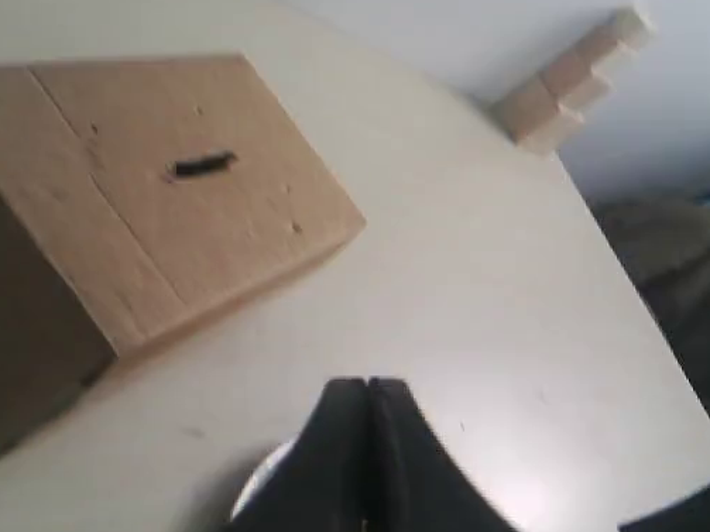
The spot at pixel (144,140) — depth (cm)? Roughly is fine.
31cm.

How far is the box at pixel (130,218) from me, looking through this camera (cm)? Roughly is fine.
28cm.

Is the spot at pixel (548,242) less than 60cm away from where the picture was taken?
No.

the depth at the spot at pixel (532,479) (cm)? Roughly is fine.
56cm.

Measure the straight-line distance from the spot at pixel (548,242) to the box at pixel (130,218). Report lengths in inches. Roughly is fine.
26in.

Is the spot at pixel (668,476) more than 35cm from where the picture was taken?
Yes.

